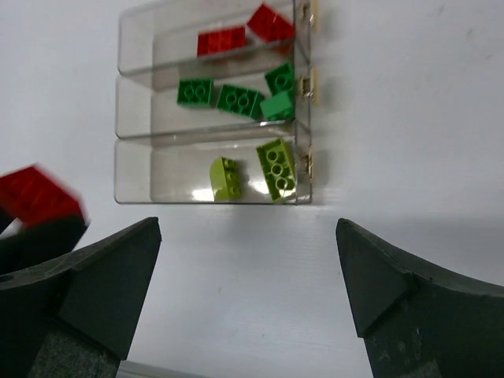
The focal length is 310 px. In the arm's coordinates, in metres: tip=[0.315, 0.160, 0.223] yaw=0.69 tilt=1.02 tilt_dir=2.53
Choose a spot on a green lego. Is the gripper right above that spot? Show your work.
Green lego: at (237, 100)
Spot straight below the gripper: (329, 221)
Gap right in the picture ≈ -0.098 m
Gap up in the picture ≈ 0.136 m
Picture right, in the arm's axes = (cos(yaw), sin(yaw)) = (cos(0.69), sin(0.69)) = (0.771, 0.637)
Picture up, in the arm's axes = (-sin(yaw), cos(yaw)) = (-0.637, 0.771)
Move = gap right × picture right + gap up × picture up = -0.098 × (0.771, 0.637) + 0.136 × (-0.637, 0.771) = (-0.162, 0.042) m
Target = tip + move = (0.315, 0.160) + (-0.162, 0.042) = (0.153, 0.202) m
Distance to move = √((-0.162)² + 0.042²) = 0.167 m
Lined up (within 0.02 m)? 0.167 ≥ 0.02, so no
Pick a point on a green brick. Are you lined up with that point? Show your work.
Green brick: at (273, 153)
Spot straight below the gripper: (329, 221)
Gap right in the picture ≈ -0.057 m
Gap up in the picture ≈ 0.073 m
Picture right, in the arm's axes = (cos(yaw), sin(yaw)) = (cos(0.69), sin(0.69)) = (0.771, 0.637)
Picture up, in the arm's axes = (-sin(yaw), cos(yaw)) = (-0.637, 0.771)
Move = gap right × picture right + gap up × picture up = -0.057 × (0.771, 0.637) + 0.073 × (-0.637, 0.771) = (-0.090, 0.020) m
Target = tip + move = (0.315, 0.160) + (-0.090, 0.020) = (0.225, 0.180) m
Distance to move = √((-0.090)² + 0.020²) = 0.092 m
Lined up (within 0.02 m)? 0.092 ≥ 0.02, so no
